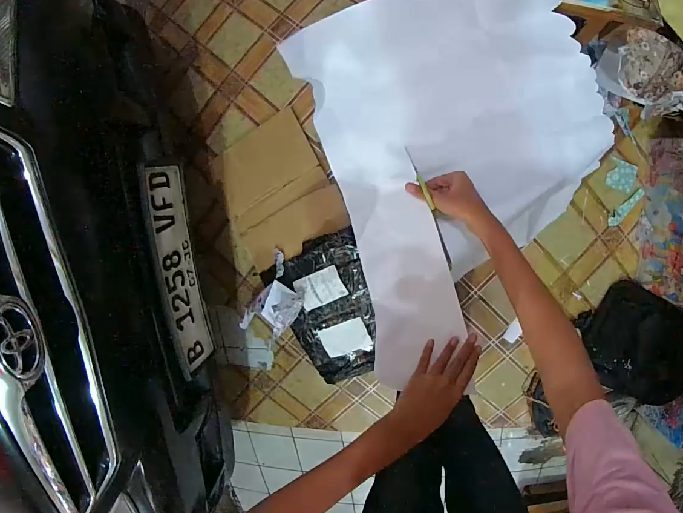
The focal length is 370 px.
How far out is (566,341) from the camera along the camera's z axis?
1.144 feet

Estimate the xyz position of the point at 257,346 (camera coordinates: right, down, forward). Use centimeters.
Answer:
(-30.4, 31.4, 127.5)

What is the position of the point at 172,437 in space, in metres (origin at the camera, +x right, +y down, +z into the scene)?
(-0.407, 0.413, 0.728)

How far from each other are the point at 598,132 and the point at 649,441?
1231 millimetres

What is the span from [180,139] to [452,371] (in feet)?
3.811

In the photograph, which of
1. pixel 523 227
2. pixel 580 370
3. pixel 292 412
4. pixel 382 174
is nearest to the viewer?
pixel 580 370

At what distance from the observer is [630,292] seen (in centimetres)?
93.9

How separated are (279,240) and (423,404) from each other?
824mm

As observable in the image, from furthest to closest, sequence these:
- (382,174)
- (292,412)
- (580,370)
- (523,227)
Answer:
1. (292,412)
2. (523,227)
3. (382,174)
4. (580,370)

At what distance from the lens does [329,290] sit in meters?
1.112

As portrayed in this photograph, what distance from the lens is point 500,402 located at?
1.159 metres

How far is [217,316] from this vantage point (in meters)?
1.273

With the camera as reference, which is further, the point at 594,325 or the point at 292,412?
the point at 292,412

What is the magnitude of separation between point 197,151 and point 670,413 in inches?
73.83

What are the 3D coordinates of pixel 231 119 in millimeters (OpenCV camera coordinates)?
(-366, -444, 1122)

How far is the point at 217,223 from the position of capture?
3.918 ft

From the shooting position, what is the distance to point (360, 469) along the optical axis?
361 mm

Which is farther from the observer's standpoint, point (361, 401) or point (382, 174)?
point (361, 401)

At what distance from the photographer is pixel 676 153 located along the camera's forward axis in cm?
72.1

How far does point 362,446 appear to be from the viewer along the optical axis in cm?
37.9

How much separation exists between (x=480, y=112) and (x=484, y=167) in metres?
0.088

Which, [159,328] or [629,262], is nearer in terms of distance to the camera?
[159,328]

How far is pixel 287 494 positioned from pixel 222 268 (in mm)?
957
